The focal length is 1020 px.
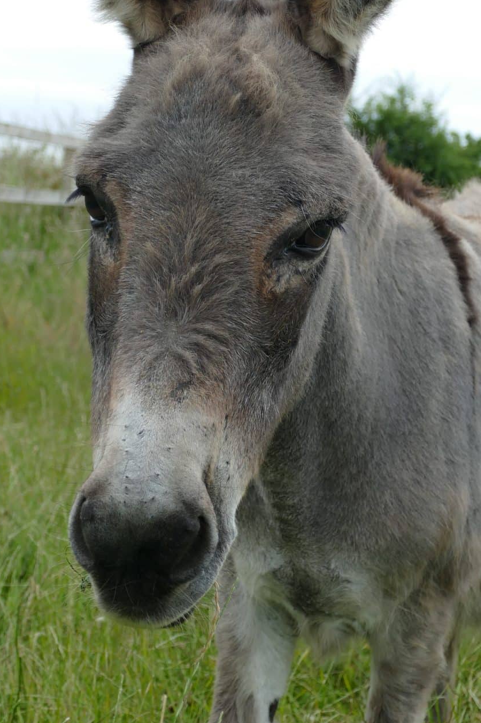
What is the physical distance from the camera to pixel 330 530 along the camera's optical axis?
243cm

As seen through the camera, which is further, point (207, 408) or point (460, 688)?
point (460, 688)

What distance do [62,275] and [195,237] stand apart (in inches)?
286

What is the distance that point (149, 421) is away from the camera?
165 centimetres

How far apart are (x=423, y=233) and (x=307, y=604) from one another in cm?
104

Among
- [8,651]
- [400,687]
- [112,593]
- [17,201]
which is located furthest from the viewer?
[17,201]

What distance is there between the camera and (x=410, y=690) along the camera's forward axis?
258cm

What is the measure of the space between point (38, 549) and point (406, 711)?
170 centimetres

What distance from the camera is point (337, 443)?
2424mm

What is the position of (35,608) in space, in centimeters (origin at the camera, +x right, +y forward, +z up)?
(-72, 363, -86)

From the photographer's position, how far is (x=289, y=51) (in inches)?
86.4

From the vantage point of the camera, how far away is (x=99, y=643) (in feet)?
11.2

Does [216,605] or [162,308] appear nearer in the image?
[162,308]

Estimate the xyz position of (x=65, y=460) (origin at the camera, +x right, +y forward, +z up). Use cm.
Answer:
(-89, 522, -50)

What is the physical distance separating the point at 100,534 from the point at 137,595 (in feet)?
0.53

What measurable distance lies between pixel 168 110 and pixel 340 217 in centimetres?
41

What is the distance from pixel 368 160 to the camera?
2.61 m

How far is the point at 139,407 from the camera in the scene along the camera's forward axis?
1674 millimetres

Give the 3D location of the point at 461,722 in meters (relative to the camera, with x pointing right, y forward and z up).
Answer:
(0.73, 3.49, -1.19)

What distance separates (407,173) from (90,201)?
140cm

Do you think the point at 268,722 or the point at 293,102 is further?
the point at 268,722

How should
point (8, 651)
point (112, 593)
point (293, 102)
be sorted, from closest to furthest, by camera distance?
point (112, 593) < point (293, 102) < point (8, 651)

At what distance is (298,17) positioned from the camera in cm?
228
